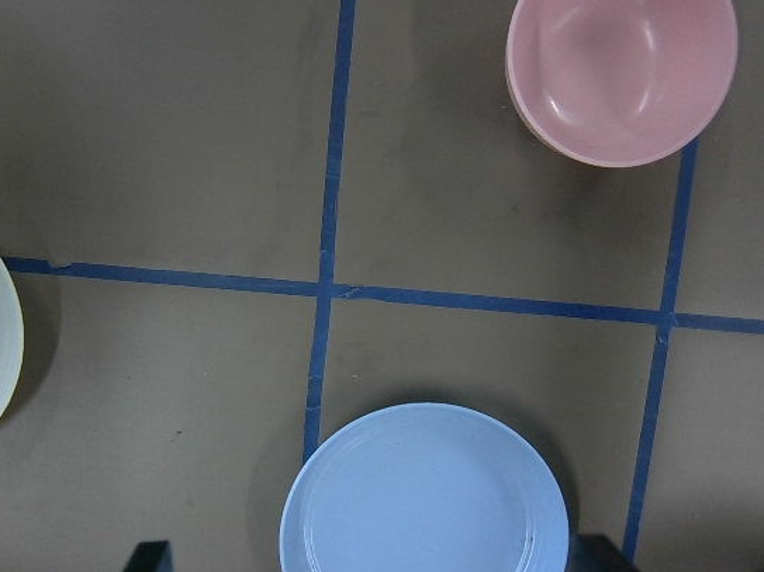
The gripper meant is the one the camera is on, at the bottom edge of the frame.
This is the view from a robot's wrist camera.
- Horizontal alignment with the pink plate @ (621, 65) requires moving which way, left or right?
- Right.
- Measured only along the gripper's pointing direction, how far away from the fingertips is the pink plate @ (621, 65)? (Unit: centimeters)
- About 29.1 cm.
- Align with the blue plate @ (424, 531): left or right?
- Right.
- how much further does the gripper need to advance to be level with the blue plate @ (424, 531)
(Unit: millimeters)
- About 300 mm.
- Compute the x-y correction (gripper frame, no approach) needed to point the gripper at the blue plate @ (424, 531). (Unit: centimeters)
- Right: 6.3 cm, down: 13.1 cm.
